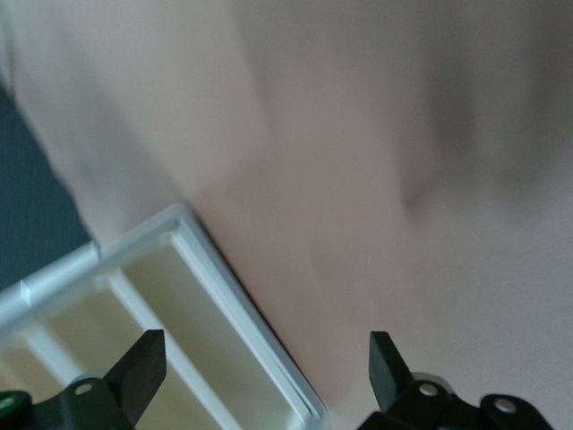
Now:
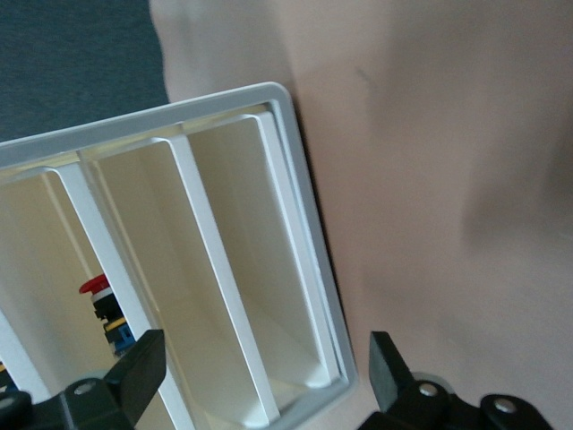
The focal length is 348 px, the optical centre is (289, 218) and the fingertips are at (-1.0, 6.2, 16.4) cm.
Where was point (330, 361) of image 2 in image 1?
[298, 404]
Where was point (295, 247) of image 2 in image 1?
[235, 322]
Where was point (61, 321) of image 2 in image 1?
out of view
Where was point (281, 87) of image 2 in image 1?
[182, 205]
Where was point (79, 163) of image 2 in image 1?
[39, 324]
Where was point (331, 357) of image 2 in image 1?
[298, 401]
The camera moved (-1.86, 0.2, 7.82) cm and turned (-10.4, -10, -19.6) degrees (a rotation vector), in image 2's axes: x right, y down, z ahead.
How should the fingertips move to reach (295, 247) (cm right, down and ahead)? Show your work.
In image 1: (235, 322)
Lens distortion: small
With the camera's turn undone = (235, 322) rotated by (10.4, 10, 19.6) degrees = (276, 243)
Disparity in x = 276 − 295 = -19 px
Pixels from centre = 276 − 289 = -13 px
Depth = (focal length × move right − pixels from centre × move ahead) ÷ disparity = (348 × (-1.86) − (-13) × 7.82) ÷ (-19) = (-647.28 − (-101.66)) ÷ (-19) = -545.62 ÷ (-19) = 28.7 cm
Right of the camera = (x − centre x) × depth ÷ focal length = (295 − 289) × 28.7 ÷ 348 = 0.5 cm
Down from the camera = (y − centre y) × depth ÷ focal length = (247 − 218) × 28.7 ÷ 348 = 2.4 cm
Offset = (right, down, depth) − fingertips = (0.5, 2.4, 28.7) − (-1.0, 6.2, 16.4) = (1.5, -3.8, 12.3) cm
Between the fingers? no
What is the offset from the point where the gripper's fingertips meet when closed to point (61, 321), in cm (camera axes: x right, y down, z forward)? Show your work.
In image 1: out of view, so can't triangulate
Estimated depth ≈ 28.7 cm
Right of the camera ≈ -19.0 cm
Down from the camera ≈ 8.5 cm
Offset = (right, down, depth) − fingertips = (-19.0, 8.5, 28.7) − (-1.0, 6.2, 16.4) = (-18.0, 2.3, 12.3) cm
Between the fingers? no
